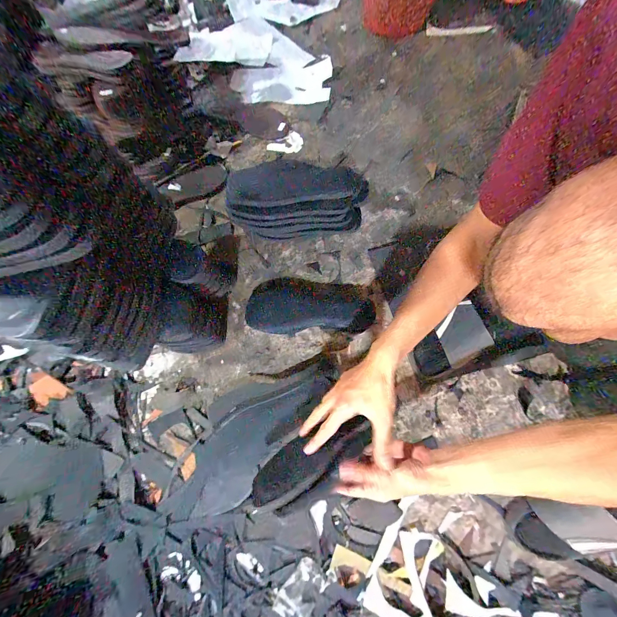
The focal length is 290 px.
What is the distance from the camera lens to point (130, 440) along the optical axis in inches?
21.42

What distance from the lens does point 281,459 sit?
1.365ft

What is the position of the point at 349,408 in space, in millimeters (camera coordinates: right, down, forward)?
(56, 139, 396)

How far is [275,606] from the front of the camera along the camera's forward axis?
1.495 ft

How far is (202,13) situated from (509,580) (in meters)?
1.59

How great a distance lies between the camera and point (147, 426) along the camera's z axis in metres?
0.55

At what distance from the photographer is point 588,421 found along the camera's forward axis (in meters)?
0.31

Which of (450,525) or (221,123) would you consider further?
(221,123)

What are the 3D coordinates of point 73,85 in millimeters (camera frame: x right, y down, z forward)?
(-441, -418, 537)

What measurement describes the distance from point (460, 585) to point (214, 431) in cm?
48.8

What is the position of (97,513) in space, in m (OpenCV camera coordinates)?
(-0.375, 0.363, 0.507)

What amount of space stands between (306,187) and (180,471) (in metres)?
0.65

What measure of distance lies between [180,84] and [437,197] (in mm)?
694

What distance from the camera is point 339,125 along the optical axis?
71.5 cm

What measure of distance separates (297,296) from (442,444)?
1.261ft

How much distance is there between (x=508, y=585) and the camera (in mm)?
472

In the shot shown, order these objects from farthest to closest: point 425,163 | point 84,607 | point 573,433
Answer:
1. point 425,163
2. point 84,607
3. point 573,433

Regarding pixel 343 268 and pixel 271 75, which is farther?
pixel 271 75

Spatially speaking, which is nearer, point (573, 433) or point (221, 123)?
point (573, 433)

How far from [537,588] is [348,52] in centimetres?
122.9

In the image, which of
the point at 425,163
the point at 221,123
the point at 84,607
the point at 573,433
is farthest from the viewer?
the point at 221,123

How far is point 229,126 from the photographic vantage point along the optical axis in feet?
2.39

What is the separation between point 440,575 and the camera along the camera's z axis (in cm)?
47.8
